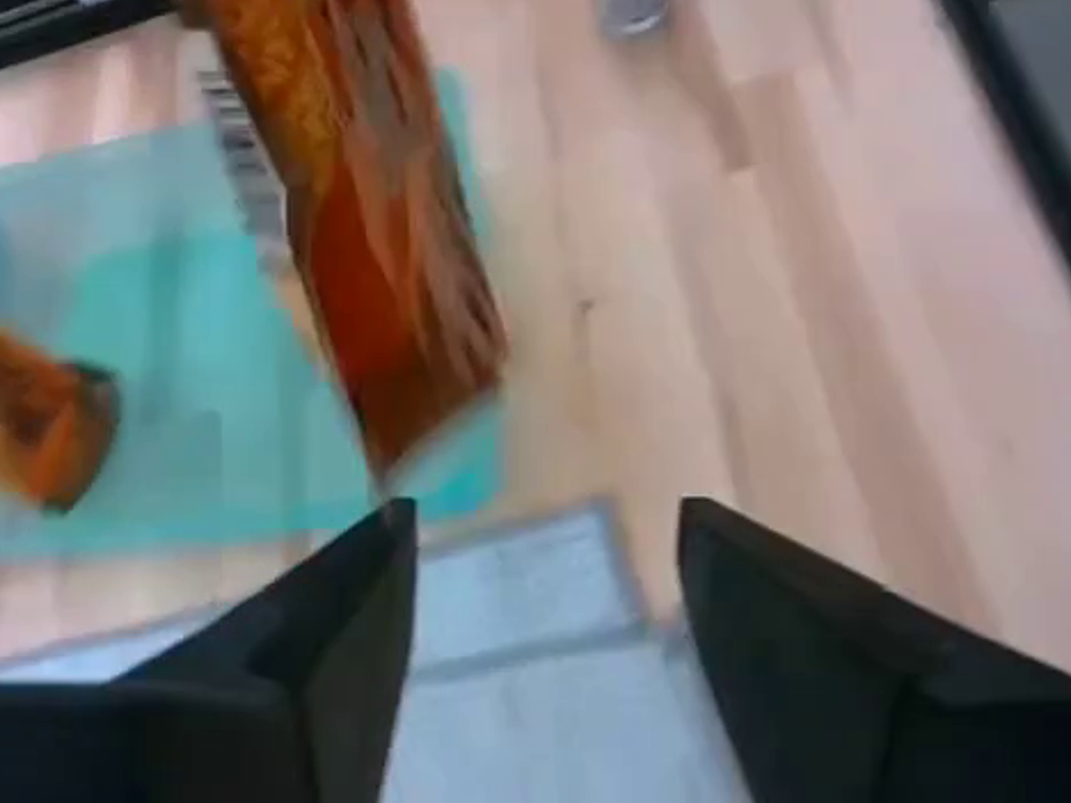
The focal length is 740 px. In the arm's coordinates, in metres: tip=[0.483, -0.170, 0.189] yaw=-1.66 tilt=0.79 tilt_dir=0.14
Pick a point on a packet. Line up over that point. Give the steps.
Packet: at (374, 232)
Where the gripper would land: (625, 642)
Offset right in the image ≈ -0.013 m
Offset up in the image ≈ 0.026 m
Image right, in the arm's axes = (cos(yaw), sin(yaw)) = (cos(-1.66), sin(-1.66)) = (-0.089, -0.996)
Image up, in the arm's axes = (-sin(yaw), cos(yaw)) = (0.996, -0.089)
Move = offset right × image right + offset up × image up = -0.013 × (-0.089, -0.996) + 0.026 × (0.996, -0.089) = (0.027, 0.011) m
New position = tip + move = (0.483, -0.170) + (0.027, 0.011) = (0.510, -0.159) m
Distance to move = √(0.027² + 0.011²) = 0.029 m
Lined up already (within 0.02 m)? 0.029 ≥ 0.02, so no
